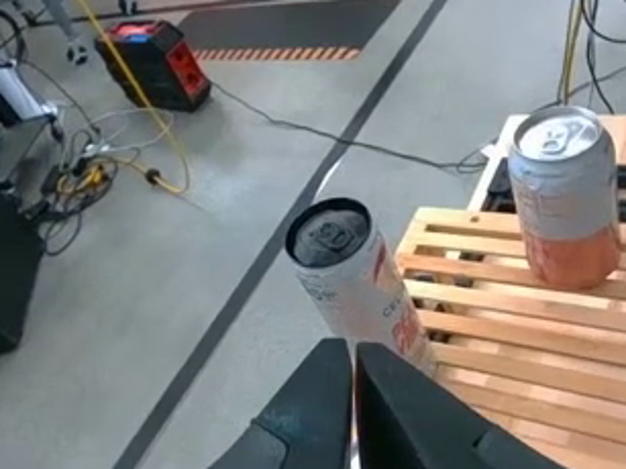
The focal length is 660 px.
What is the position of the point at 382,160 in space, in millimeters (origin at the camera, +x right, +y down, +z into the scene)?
(242, -262, 2359)

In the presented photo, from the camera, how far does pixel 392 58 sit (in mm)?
2812

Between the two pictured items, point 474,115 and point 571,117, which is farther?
point 474,115

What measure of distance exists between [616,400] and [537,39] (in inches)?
92.70

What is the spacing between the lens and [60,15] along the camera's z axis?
162.63 inches

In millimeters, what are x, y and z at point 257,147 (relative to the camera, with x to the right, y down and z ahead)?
(-228, -353, 2709)

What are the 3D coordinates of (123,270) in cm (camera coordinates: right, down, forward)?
(-71.1, 13.4, 244.7)

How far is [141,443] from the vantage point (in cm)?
184.1

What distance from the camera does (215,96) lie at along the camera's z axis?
3.134 metres

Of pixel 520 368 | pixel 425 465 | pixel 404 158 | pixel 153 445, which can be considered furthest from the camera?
pixel 404 158

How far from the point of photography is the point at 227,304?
2.119 m

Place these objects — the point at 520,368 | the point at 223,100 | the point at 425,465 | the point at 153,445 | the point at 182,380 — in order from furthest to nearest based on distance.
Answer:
the point at 223,100, the point at 182,380, the point at 153,445, the point at 520,368, the point at 425,465

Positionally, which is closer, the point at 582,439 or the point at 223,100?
the point at 582,439

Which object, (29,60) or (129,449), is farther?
(29,60)

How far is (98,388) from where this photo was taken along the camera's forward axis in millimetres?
2057

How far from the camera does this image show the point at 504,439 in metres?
0.071

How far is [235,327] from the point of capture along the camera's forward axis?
2032mm

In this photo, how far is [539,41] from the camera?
2.504m

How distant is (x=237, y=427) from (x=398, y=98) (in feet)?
4.682

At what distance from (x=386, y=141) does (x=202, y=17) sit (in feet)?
6.347

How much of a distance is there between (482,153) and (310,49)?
4.055ft

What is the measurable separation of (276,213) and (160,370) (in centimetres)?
69.2

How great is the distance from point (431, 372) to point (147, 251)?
6.995ft
